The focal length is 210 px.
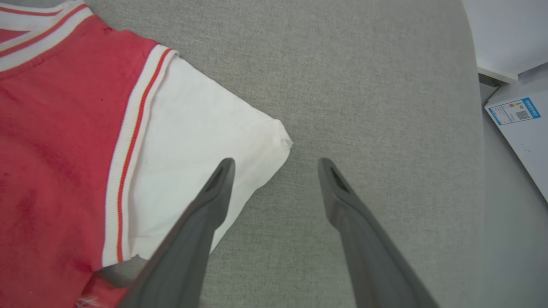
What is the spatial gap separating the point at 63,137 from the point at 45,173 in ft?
0.088

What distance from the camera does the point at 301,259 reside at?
6.70 inches

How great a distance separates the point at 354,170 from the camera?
0.188 m

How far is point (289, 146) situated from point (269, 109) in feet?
0.121

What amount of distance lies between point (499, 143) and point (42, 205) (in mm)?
1075

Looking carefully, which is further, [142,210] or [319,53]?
[319,53]

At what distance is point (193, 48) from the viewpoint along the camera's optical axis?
6.94 inches

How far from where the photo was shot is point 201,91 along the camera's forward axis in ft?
0.558

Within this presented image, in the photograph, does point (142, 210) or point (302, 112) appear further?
point (302, 112)

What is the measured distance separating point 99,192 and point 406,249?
0.257m

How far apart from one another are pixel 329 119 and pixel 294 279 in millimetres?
140

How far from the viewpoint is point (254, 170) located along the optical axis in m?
0.167

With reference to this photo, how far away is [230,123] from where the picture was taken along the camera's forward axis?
0.171 meters

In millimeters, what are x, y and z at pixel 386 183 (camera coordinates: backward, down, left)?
(-193, 29, -105)

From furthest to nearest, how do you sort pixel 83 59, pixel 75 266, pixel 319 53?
pixel 319 53, pixel 83 59, pixel 75 266

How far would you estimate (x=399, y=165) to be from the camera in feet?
0.652

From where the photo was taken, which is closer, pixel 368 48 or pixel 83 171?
pixel 83 171

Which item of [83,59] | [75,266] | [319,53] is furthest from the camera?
[319,53]

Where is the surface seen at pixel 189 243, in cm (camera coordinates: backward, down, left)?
(-6.4, 2.8, 2.6)

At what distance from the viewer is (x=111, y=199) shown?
143mm

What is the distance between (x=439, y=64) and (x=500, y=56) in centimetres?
61.6

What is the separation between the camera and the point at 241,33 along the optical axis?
187 millimetres

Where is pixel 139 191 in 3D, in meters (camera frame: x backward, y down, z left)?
(-0.153, 0.029, 0.099)
